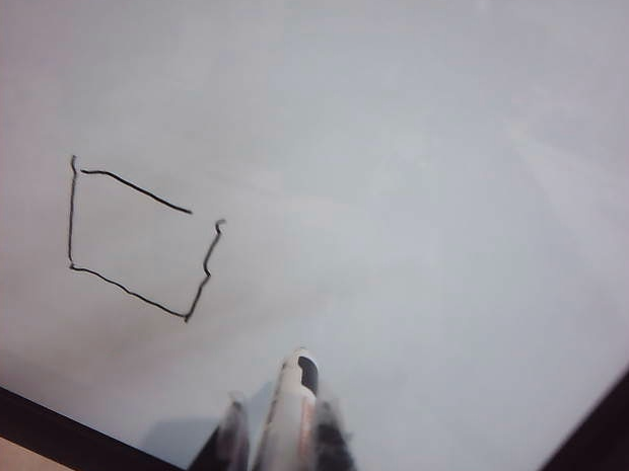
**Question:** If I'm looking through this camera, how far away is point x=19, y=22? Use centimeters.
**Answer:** around 26.7 cm

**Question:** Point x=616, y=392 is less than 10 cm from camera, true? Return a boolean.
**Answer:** false

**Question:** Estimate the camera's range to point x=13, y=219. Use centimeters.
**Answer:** around 33.1 cm

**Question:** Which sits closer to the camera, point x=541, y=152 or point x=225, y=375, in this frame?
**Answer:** point x=541, y=152

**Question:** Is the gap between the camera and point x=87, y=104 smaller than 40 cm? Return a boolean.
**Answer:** true

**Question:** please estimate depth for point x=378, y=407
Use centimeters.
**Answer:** around 31.1 cm

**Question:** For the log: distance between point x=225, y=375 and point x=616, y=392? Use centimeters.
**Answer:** around 24.8 cm

